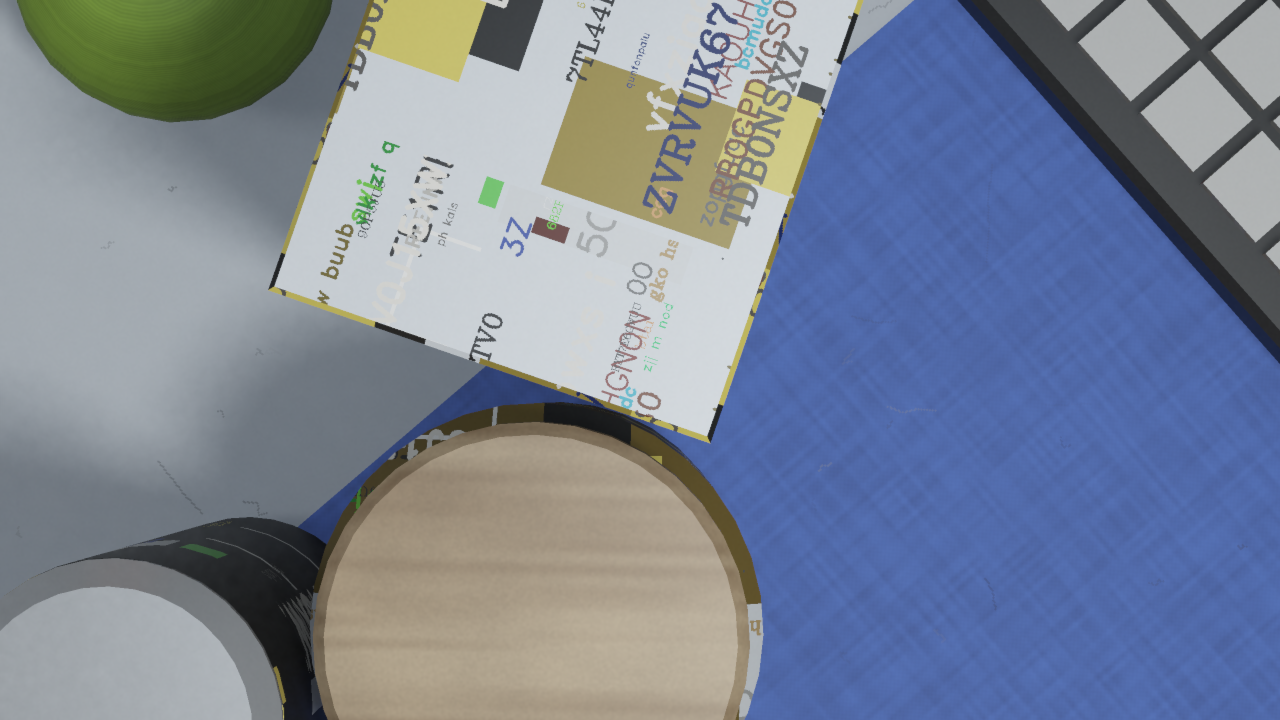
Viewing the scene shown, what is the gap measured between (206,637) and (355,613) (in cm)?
2.5

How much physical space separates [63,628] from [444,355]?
149 mm

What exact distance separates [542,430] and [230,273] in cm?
14.3

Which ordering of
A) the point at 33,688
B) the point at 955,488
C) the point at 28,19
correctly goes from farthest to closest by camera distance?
1. the point at 955,488
2. the point at 28,19
3. the point at 33,688

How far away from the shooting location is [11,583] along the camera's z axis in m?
0.49

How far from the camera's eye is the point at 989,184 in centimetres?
49.3

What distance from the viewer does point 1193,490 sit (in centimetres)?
49.2

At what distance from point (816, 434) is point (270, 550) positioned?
122 mm

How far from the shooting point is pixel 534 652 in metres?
0.37

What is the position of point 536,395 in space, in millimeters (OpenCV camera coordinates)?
(-22, 7, 493)

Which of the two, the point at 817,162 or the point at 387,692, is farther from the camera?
the point at 817,162

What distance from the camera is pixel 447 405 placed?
0.49 metres

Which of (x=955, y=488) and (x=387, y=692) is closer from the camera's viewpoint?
(x=387, y=692)

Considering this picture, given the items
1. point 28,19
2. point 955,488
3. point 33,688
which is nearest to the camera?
point 33,688

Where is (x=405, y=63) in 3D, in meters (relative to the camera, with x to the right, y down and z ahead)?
(-0.032, -0.041, 0.326)

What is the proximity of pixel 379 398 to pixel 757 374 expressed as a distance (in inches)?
3.12

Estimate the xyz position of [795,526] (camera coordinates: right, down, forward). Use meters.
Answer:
(0.032, 0.035, 0.492)

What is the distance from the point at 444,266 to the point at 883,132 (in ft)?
0.62

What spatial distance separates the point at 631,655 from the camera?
1.216ft

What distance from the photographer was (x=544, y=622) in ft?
1.22

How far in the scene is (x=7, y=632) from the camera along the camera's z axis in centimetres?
35.8

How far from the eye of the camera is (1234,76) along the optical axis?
47.7 cm
